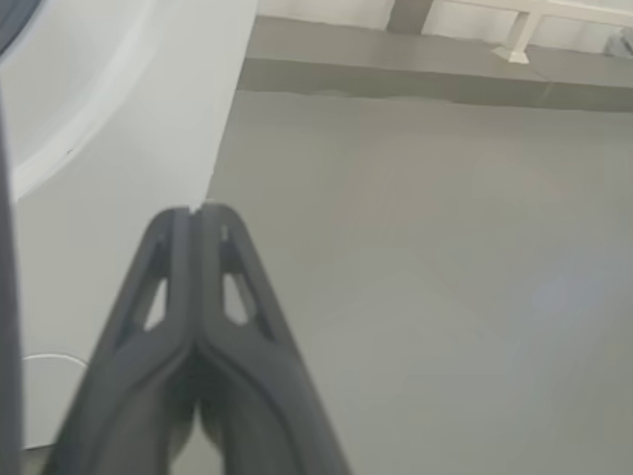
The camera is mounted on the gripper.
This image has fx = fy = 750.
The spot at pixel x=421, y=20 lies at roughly 59 inches from the camera.
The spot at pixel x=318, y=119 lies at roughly 48 inches from the camera.
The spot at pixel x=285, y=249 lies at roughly 36 inches from the camera.
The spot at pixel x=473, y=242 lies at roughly 41 inches from the camera.
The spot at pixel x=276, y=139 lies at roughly 44 inches from the camera.
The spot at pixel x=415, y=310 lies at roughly 35 inches from the camera.
